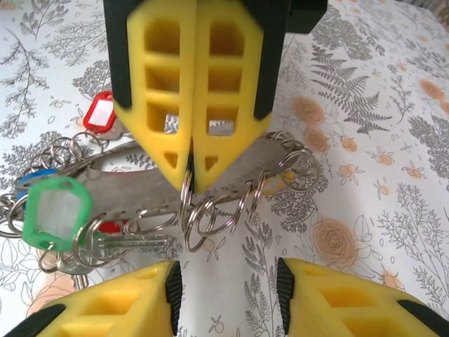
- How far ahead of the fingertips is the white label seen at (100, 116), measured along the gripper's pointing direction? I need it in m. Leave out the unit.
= 0.155
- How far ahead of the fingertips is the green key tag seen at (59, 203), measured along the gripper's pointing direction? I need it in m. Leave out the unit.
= 0.017
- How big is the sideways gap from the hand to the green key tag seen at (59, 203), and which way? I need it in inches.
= left: 2.5
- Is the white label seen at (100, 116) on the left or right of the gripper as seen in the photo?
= left
